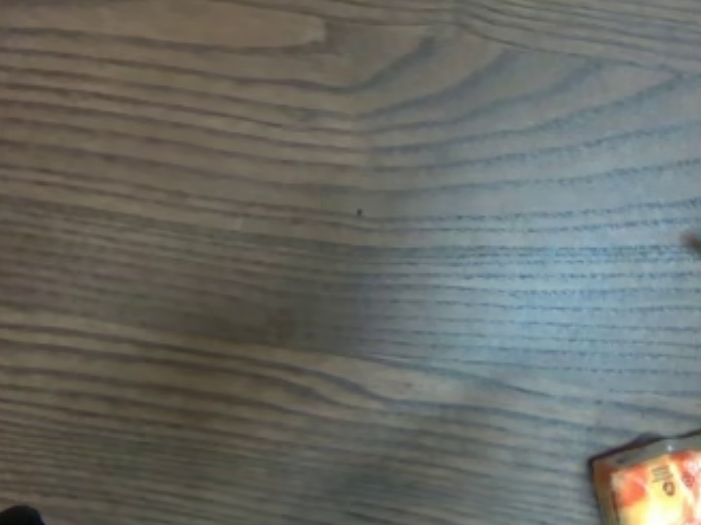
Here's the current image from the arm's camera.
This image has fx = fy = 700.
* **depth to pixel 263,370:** 25.4 cm
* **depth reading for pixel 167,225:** 26.2 cm
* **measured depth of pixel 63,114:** 26.9 cm
